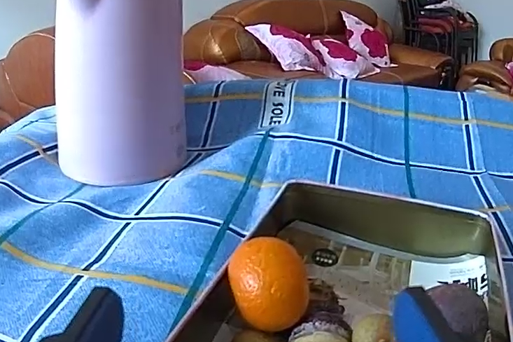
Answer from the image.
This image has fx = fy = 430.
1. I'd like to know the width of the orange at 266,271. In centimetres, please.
3.7 centimetres
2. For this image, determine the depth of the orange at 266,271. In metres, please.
0.196 metres
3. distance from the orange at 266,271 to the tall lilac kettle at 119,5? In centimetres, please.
26.2 centimetres
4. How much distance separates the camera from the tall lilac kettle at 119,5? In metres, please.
0.329 metres
